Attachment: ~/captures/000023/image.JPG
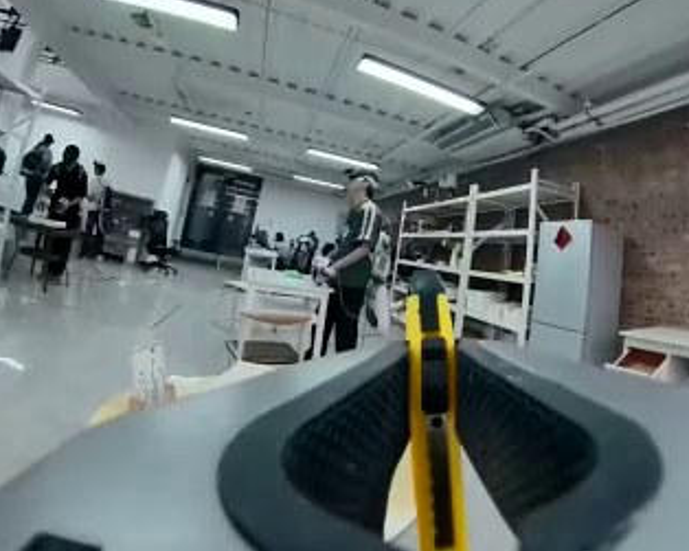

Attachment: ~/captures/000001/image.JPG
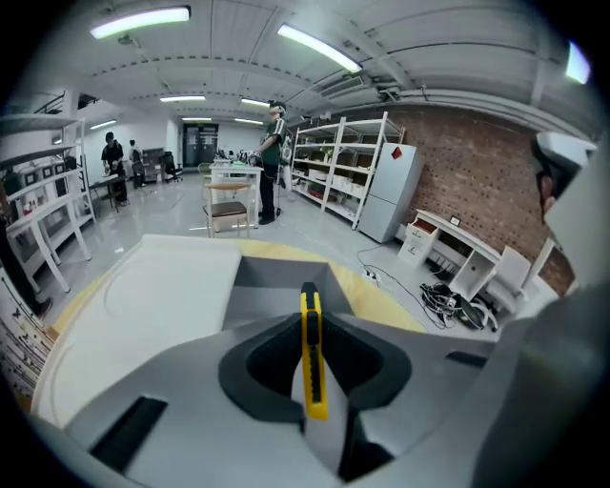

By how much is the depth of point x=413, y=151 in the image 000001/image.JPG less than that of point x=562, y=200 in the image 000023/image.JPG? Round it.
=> 143 cm
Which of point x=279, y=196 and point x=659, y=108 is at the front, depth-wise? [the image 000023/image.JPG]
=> point x=659, y=108
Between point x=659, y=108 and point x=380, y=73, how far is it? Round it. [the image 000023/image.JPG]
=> 249 cm
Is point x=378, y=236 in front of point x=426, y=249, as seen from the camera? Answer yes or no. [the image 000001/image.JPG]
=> no
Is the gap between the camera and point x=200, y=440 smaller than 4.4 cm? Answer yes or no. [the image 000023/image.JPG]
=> no
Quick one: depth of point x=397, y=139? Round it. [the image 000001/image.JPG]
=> 213 cm
